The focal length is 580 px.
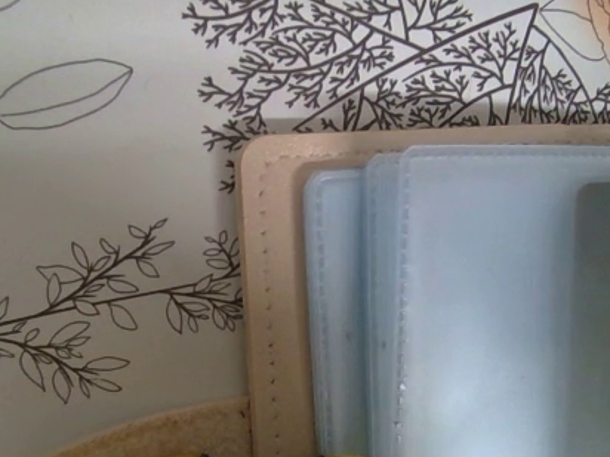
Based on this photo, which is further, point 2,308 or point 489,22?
point 489,22

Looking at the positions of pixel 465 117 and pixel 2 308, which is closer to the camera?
pixel 2 308

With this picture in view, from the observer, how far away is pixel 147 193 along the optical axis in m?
0.086

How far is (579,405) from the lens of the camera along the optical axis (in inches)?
4.24

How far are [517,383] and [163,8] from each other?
8.6 centimetres

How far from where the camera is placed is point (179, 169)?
0.289 ft

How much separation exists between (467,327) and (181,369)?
4.8 centimetres

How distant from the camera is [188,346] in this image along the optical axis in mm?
89

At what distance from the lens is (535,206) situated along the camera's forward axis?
0.331 feet

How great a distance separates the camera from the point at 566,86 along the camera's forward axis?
0.110 m

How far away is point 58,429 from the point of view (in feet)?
0.272

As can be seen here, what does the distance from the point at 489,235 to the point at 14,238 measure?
0.245 feet

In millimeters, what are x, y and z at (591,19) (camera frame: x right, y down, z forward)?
(52, -38, 112)

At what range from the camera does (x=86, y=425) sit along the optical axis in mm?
84

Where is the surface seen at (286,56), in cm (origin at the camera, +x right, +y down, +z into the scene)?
(-0.3, -2.7, 9.3)

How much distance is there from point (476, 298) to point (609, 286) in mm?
27

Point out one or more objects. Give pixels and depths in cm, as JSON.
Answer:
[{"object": "blue-grey pockets", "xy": [486, 329], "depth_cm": 10.0}]
